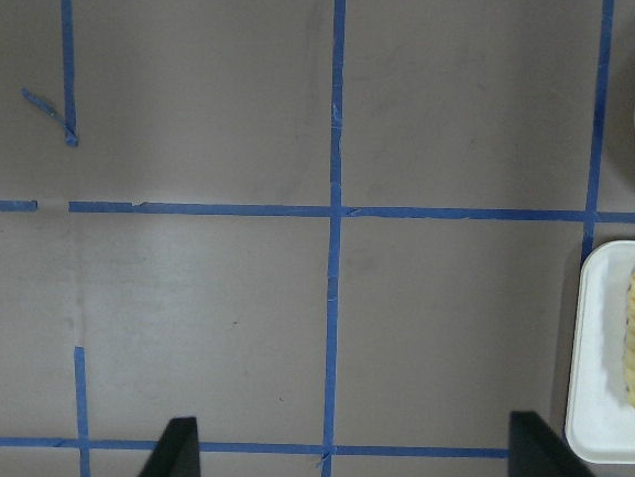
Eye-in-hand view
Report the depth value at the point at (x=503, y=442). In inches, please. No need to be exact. 20
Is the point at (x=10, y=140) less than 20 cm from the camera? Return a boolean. false
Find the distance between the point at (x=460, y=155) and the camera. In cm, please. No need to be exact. 47
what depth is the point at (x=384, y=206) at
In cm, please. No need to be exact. 48
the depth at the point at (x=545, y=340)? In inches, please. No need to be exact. 20
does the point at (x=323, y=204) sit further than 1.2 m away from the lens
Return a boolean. false
